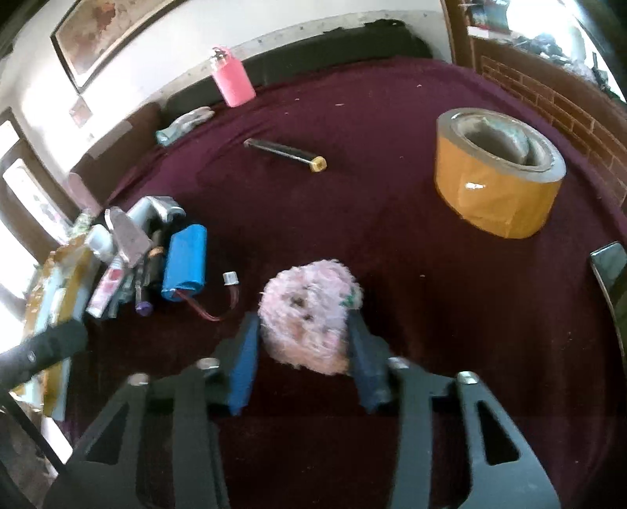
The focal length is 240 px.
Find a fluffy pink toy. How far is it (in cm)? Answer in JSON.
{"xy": [305, 304], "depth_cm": 10.0}
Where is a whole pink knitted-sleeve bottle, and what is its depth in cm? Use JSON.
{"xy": [234, 83], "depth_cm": 45.9}
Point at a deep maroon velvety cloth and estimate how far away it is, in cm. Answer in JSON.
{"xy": [458, 297], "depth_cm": 10.6}
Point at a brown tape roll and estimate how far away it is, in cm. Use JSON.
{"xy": [499, 174], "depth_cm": 9.0}
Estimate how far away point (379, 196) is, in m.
0.167
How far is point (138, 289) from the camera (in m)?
0.172
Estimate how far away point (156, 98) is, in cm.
131.9
